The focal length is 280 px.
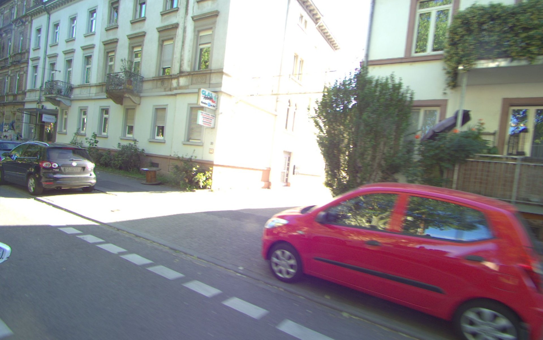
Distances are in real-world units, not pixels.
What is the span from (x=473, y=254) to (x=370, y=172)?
204 inches

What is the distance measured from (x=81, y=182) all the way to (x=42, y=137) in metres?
20.3

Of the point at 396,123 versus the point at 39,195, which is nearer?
the point at 396,123

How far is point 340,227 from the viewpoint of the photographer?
11.8 ft

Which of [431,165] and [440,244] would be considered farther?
[431,165]

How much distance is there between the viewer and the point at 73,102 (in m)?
20.8

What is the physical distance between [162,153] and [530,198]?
49.4 ft

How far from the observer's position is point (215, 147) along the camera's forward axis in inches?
517

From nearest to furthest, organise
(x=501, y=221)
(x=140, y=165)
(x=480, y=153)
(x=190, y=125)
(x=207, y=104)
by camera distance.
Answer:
(x=501, y=221) < (x=480, y=153) < (x=207, y=104) < (x=190, y=125) < (x=140, y=165)

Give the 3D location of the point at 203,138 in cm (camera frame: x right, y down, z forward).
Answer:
(-334, -182, 1351)

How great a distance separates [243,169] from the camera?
49.2 feet

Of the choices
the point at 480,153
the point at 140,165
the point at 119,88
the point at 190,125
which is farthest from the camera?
the point at 119,88

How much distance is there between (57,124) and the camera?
22144 millimetres

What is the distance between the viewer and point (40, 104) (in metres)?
23.8

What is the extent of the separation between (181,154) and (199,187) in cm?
232

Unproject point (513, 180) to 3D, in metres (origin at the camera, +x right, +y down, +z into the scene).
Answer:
(5.58, 0.08, 6.46)

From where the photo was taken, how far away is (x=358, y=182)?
31.8 feet

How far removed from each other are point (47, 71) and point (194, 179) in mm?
21026

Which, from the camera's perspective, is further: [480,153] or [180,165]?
[180,165]

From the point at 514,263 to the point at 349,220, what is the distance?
1.71 meters

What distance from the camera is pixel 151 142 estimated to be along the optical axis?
52.0 ft

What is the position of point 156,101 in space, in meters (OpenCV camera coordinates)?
(-6.52, -4.12, 15.69)

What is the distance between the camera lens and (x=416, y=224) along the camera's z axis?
11.6 ft
